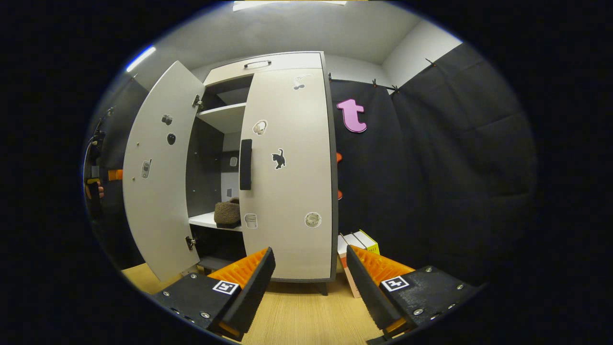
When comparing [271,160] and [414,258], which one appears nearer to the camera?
[271,160]

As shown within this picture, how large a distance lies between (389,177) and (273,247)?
30.66 inches

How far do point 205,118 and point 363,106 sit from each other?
945mm

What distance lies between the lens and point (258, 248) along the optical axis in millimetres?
377

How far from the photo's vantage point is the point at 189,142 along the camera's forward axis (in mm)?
441

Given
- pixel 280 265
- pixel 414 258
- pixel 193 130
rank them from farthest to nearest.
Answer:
pixel 414 258 → pixel 193 130 → pixel 280 265

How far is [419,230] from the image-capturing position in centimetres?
68.4

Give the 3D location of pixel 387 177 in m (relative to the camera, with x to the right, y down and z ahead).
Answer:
(0.483, 0.009, 0.836)

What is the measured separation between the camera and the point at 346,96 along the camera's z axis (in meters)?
0.91

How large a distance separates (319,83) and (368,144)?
0.57 metres

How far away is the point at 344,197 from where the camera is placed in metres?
0.83

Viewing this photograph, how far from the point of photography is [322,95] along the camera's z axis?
40.9 cm

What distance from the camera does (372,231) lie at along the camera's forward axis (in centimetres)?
80.5

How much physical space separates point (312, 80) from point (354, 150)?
0.55 meters

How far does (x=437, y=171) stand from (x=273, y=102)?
0.88m

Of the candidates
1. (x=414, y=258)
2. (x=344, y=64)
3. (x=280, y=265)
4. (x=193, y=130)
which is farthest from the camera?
(x=344, y=64)

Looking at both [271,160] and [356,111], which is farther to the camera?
[356,111]

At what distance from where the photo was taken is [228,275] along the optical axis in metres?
0.08

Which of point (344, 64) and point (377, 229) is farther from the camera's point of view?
point (344, 64)

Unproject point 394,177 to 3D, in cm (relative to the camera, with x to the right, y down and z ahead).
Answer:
(53.3, 1.0, 83.6)

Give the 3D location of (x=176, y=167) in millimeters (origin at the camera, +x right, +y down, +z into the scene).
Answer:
(-442, -33, 374)

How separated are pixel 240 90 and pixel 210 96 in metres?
0.15

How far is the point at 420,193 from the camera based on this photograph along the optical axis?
0.73 meters
